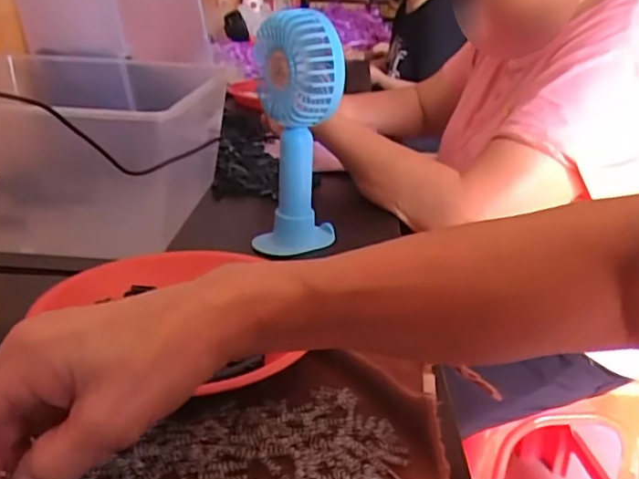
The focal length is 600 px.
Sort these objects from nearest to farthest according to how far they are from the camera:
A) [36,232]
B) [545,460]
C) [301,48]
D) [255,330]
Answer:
1. [255,330]
2. [301,48]
3. [36,232]
4. [545,460]

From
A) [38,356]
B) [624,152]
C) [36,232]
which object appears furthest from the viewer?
[36,232]

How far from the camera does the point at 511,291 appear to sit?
12.02 inches

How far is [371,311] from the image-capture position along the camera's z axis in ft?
0.950

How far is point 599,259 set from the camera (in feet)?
0.993

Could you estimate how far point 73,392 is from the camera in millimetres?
250

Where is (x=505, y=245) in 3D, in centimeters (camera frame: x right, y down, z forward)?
(9.6, 0.3, 31.0)

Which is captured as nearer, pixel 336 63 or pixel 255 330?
pixel 255 330

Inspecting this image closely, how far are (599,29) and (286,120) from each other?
0.393m

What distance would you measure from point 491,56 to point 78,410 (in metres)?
0.804

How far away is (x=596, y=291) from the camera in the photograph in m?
0.305

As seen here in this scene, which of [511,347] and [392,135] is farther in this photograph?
[392,135]

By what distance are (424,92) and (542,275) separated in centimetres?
81.8

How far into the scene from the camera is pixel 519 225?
31.9 cm

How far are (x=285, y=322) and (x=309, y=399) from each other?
0.376 feet

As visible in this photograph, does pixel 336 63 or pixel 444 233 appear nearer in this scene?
pixel 444 233

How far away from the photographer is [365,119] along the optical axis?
1.013m

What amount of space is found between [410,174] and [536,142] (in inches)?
5.43

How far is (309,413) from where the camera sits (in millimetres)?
357

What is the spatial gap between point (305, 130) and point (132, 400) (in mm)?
353

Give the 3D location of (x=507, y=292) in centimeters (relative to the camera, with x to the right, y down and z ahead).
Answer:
(9.5, 2.7, 30.5)

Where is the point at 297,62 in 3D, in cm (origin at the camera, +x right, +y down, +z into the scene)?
(-1.9, -15.1, 50.7)

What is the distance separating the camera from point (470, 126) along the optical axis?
0.858 m
